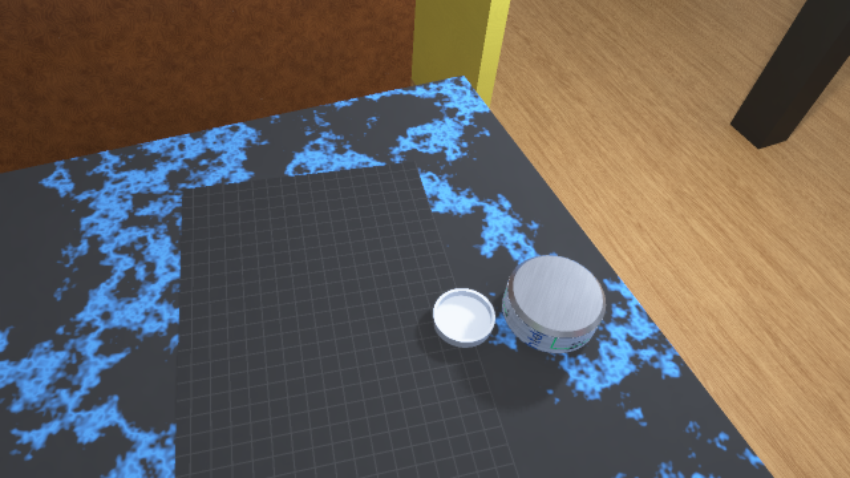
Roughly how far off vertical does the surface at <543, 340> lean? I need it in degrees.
Around 1°.
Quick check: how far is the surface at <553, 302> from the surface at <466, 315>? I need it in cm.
Around 7.6 cm.
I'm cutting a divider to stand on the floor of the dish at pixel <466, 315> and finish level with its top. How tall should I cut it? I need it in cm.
Around 0.8 cm.
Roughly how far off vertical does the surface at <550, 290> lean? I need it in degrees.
Around 90°.
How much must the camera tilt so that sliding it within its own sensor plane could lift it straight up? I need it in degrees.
Around 51°.
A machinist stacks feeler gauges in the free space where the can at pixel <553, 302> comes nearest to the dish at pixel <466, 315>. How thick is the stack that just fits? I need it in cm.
Around 0.9 cm.
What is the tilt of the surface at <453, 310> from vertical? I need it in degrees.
Around 90°.
